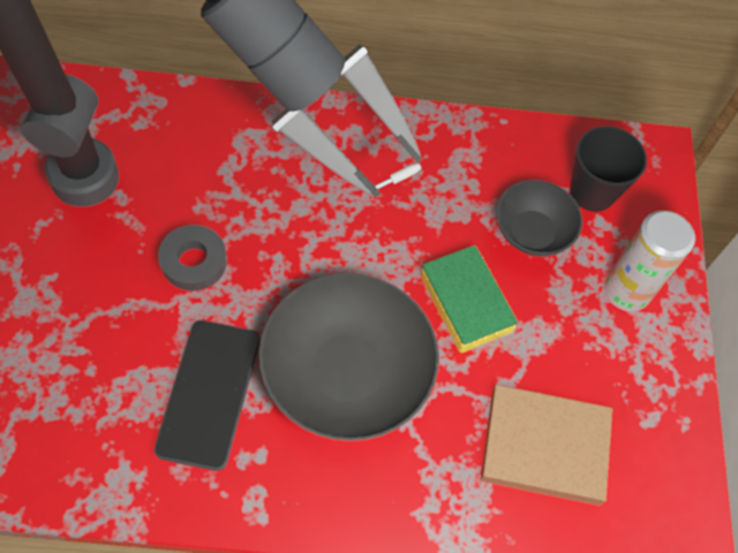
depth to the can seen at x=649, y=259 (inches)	35.6
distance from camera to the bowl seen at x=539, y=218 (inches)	41.2
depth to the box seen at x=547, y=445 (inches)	35.6
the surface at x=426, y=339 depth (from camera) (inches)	36.9
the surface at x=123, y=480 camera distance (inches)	34.8
